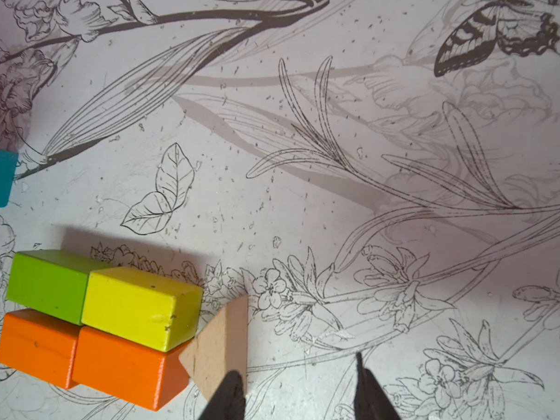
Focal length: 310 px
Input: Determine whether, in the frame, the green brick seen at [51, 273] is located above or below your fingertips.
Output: above
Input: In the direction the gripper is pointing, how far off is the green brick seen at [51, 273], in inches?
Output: 3.6 inches
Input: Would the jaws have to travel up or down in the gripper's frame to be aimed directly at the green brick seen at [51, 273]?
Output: down
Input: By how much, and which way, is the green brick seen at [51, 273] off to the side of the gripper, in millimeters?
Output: left 152 millimeters
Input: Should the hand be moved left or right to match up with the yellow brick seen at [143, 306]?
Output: left
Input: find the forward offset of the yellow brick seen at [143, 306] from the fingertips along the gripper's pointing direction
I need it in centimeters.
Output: 7.1 centimeters
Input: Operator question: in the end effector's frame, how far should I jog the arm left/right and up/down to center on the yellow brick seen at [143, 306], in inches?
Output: left 3.4 inches, then down 1.3 inches
